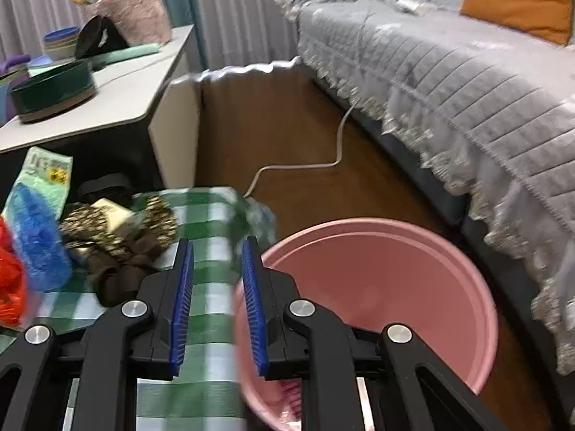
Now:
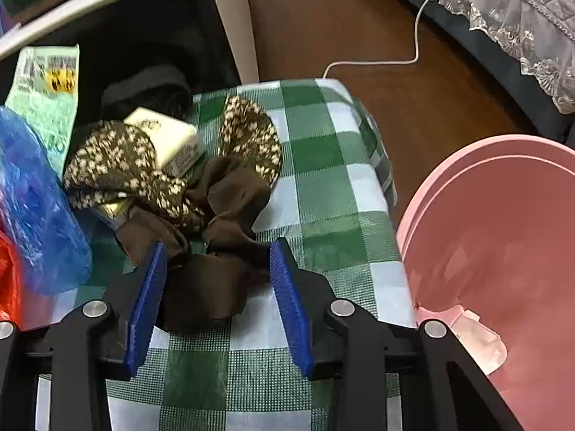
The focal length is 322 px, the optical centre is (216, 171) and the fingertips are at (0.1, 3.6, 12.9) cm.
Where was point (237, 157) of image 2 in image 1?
[151, 230]
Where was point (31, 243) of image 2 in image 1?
[33, 264]
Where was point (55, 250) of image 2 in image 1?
[50, 269]
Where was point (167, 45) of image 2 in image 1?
[121, 161]
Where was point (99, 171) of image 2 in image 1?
[77, 230]
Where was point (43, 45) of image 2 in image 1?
[46, 149]
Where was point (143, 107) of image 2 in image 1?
[105, 197]
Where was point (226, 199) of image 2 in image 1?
[141, 247]
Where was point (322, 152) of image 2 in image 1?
[198, 230]
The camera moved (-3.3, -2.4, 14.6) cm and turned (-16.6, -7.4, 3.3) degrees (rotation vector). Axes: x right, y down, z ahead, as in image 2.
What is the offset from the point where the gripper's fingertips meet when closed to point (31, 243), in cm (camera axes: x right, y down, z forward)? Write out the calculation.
Same point in image 1: (33, 264)
Lens distortion: too large to triangulate
Depth ≈ 14.5 cm
Right of the camera ≈ -9.7 cm
Down from the camera ≈ 3.7 cm
Offset = (right, down, depth) - fingertips = (-9.7, 3.7, 14.5) - (0.1, 3.6, 12.9) = (-9.8, 0.1, 1.6) cm
Is that point where the fingertips would close? no
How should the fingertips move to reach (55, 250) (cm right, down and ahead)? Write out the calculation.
Same point in image 1: (50, 269)
Lens distortion: too large to triangulate
Depth ≈ 13.4 cm
Right of the camera ≈ -7.6 cm
Down from the camera ≈ 3.7 cm
Offset = (right, down, depth) - fingertips = (-7.6, 3.7, 13.4) - (0.1, 3.6, 12.9) = (-7.7, 0.1, 0.5) cm
Is that point where the fingertips would close? no
